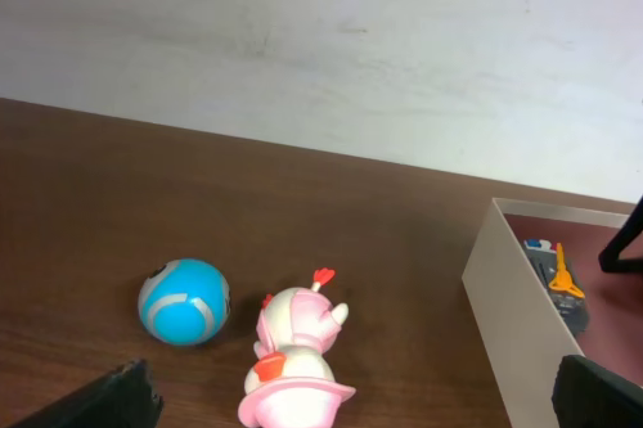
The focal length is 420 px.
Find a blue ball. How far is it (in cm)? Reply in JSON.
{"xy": [184, 300], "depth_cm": 26.4}
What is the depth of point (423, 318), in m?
0.360
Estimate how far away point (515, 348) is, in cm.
28.9
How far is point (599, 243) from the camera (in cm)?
37.1
